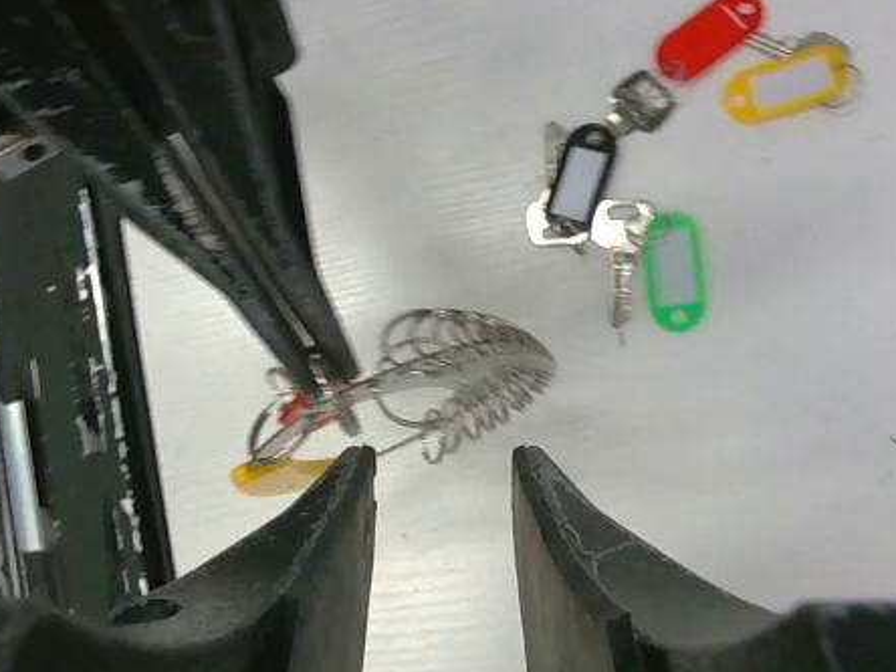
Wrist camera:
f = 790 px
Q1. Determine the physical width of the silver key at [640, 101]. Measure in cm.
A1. Looks like 2.8 cm.

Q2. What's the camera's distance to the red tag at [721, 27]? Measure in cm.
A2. Roughly 31.8 cm.

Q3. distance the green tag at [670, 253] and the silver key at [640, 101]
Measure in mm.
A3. Best guess: 64 mm.

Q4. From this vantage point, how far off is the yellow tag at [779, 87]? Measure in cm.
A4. Maybe 31.5 cm.

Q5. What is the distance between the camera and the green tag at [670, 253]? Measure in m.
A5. Roughly 0.319 m from the viewpoint.

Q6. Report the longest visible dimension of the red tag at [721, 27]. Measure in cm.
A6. My estimate is 4.8 cm.

